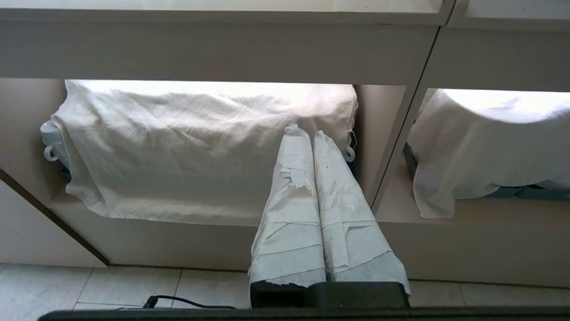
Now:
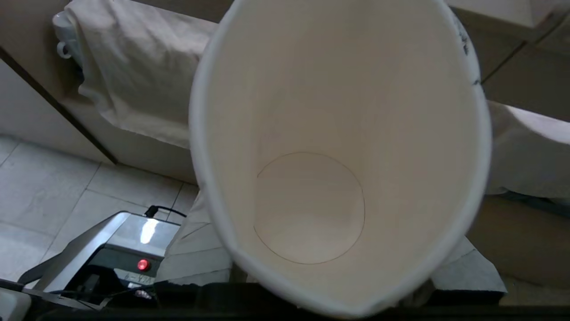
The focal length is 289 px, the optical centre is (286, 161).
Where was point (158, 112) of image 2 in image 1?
[146, 193]
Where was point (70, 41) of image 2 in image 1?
[56, 144]
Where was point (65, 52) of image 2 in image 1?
[52, 155]
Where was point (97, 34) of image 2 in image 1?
[82, 131]
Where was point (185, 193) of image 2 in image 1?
[186, 280]
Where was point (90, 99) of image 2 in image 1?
[78, 196]
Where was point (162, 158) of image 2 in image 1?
[156, 243]
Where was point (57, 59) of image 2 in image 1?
[45, 165]
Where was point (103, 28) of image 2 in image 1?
[88, 126]
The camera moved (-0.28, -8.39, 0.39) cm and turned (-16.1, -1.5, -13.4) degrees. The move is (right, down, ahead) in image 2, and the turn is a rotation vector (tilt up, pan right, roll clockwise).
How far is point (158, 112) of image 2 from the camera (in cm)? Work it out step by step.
Same point in image 1: (146, 193)
Lens distortion: small
Corrected for the turn = (146, 193) rotated by (16.1, 1.5, 13.4) degrees = (158, 79)
Parallax in y = 79 − 112 = -33 px
Pixels from centre = 79 − 161 = -82 px
Depth = (focal length × move down − pixels from centre × move ahead) ÷ parallax = (289 × (-8.39) − (-82) × 0.39) ÷ (-33) = (-2424.71 − (-31.98)) ÷ (-33) = -2392.73 ÷ (-33) = 72.5 cm
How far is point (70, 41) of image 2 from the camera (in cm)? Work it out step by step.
Same point in image 1: (56, 144)
Lens distortion: small
Corrected for the turn = (56, 144) rotated by (16.1, 1.5, 13.4) degrees = (70, 4)
Parallax in y = 4 − 41 = -37 px
Pixels from centre = 4 − 161 = -157 px
Depth = (focal length × move down − pixels from centre × move ahead) ÷ parallax = (289 × (-8.39) − (-157) × 0.39) ÷ (-37) = (-2424.71 − (-61.23)) ÷ (-37) = -2363.48 ÷ (-37) = 63.9 cm
